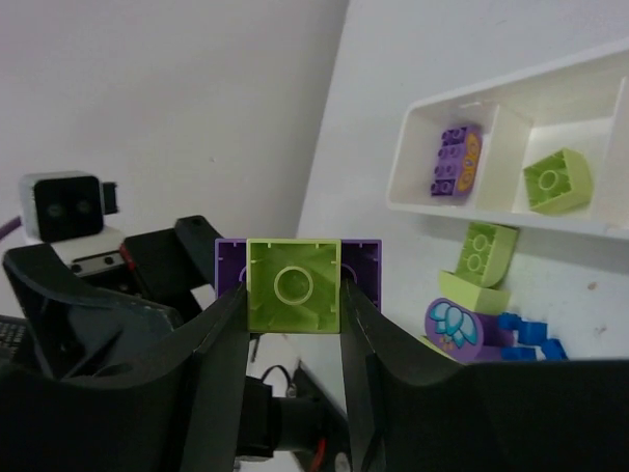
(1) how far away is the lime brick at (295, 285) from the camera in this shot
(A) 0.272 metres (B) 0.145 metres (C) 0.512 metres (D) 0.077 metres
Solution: B
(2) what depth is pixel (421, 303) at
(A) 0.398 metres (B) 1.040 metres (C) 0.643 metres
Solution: A
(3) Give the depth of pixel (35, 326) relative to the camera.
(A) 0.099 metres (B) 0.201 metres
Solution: B
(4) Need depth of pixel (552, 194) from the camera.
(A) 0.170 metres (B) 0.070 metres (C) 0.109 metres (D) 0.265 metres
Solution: D
